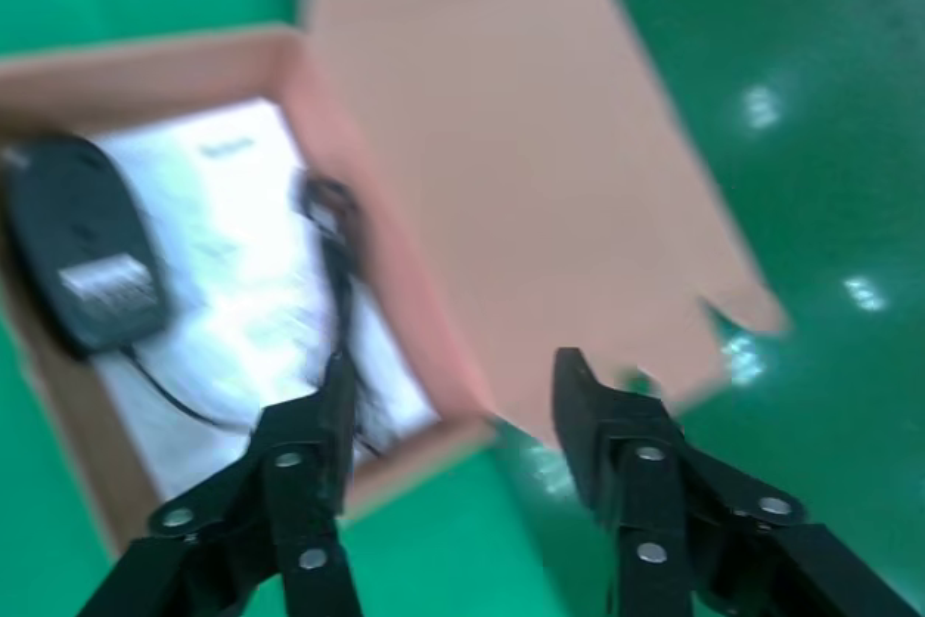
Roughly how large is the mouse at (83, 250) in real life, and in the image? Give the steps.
Real size ≈ 10.3 cm
Edge pixels: (39, 138), (123, 348)
Apparent size = sqrt((123 - 39)^2 + (348 - 138)^2) = 226 px
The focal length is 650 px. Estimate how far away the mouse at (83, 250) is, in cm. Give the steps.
Depth = focal length * real size / apparent size = 650 * 10.3 / 226 = 29.6 cm
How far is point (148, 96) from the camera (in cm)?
32.3
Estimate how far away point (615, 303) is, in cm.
37.2
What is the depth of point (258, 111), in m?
0.375
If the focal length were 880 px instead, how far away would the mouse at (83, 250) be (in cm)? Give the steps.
Depth = focal length * real size / apparent size = 880 * 10.3 / 226 = 40.1 cm
